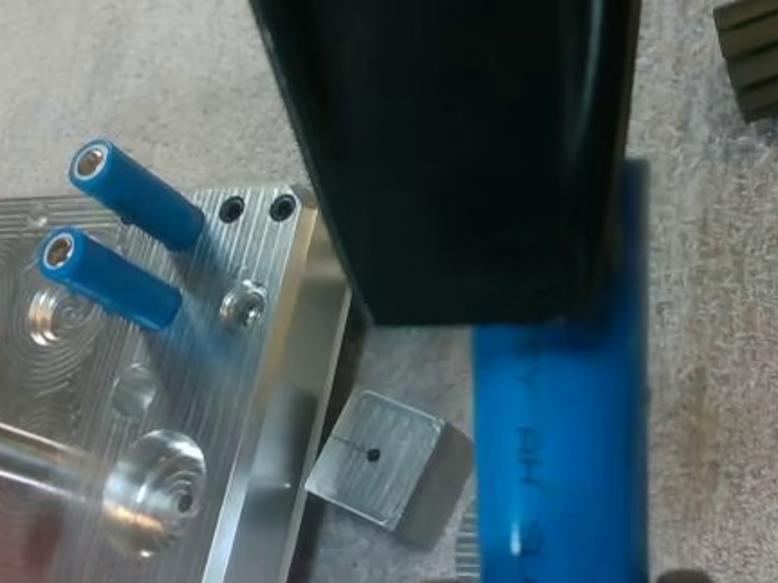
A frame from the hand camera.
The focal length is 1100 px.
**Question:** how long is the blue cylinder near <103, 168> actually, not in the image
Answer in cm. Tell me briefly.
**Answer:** The estimated length of the blue cylinder near <103, 168> is 4.8 cm.

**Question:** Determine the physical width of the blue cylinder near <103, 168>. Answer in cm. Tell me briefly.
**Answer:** A gripper closing on the blue cylinder near <103, 168> needs an opening of about 1.7 cm.

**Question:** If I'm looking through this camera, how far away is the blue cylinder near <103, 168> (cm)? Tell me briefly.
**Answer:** From the viewpoint of this photo, the blue cylinder near <103, 168> is 35.2 cm away.

